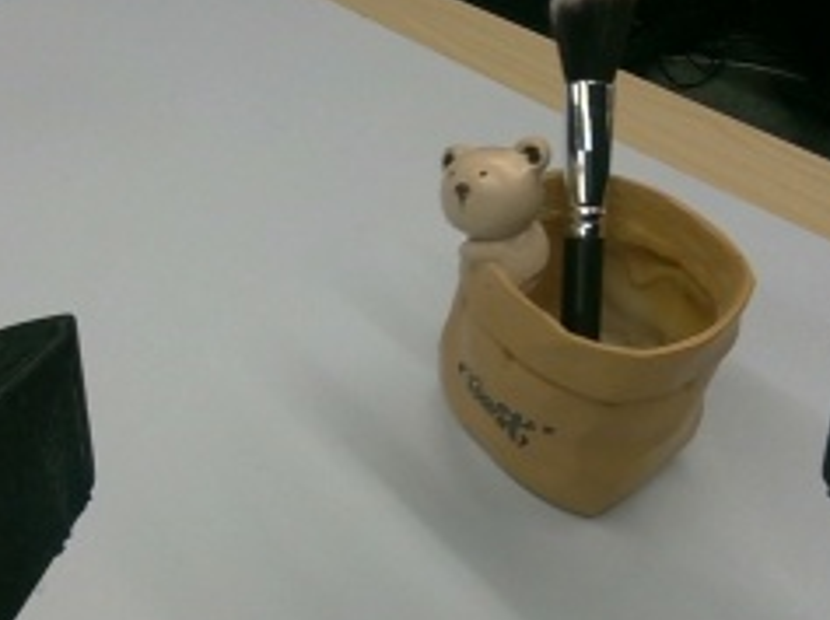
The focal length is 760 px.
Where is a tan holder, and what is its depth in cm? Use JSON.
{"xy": [579, 411], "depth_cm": 20.1}
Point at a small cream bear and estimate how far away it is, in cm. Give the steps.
Position in the image: (492, 197)
Edge pixels: (446, 213), (537, 213)
Size in pixels = 537 − 446 = 91 px
Physical size ≈ 2.4 cm
Depth = focal length × physical size / size in pixels = 760 × 2.4 / 91 = 20.0 cm
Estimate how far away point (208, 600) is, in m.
0.217
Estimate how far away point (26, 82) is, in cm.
44.1
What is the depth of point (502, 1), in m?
1.670
